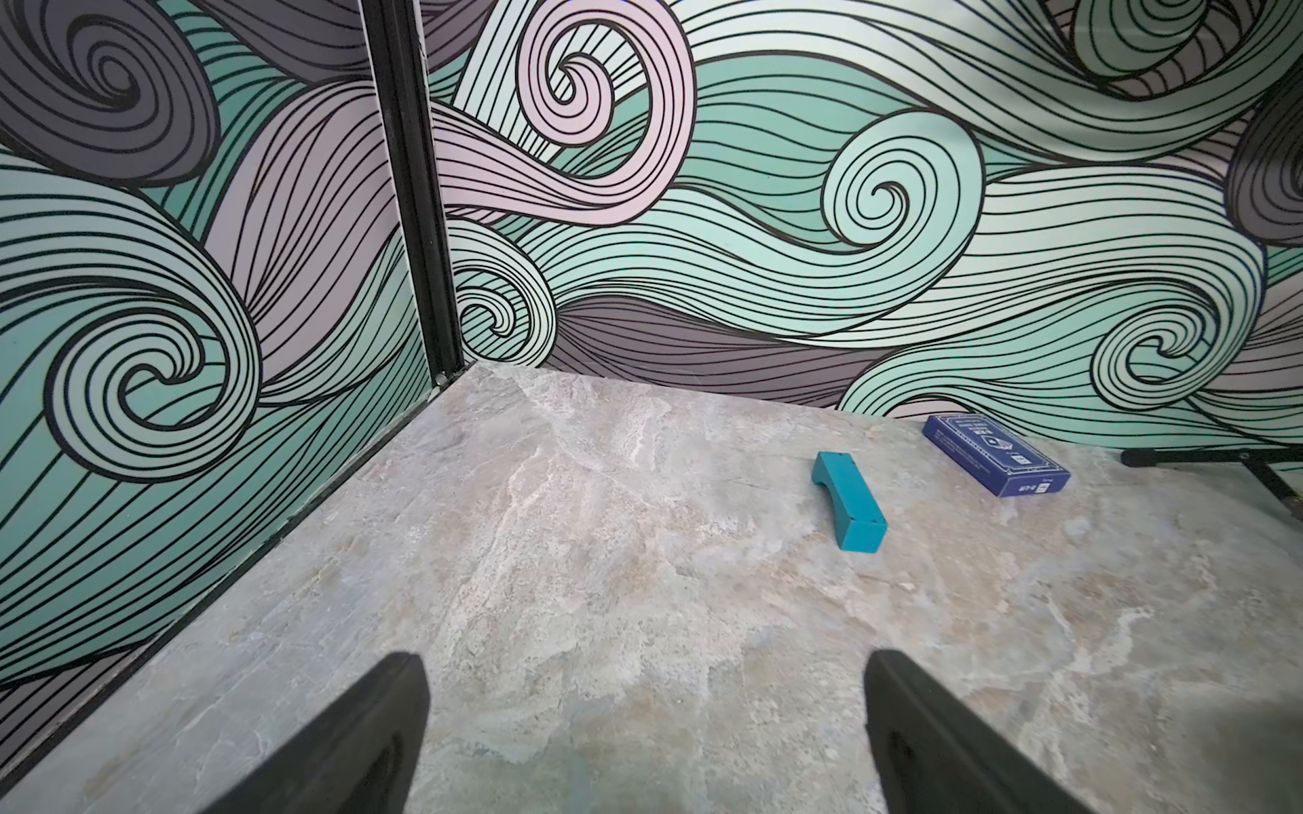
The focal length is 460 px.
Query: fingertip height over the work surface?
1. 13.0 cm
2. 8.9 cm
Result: 1
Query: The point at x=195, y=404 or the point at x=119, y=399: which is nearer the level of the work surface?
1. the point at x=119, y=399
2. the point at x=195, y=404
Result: 2
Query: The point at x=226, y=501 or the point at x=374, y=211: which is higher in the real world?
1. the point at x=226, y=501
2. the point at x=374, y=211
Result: 2
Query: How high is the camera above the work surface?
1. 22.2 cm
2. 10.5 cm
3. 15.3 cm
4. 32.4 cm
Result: 1
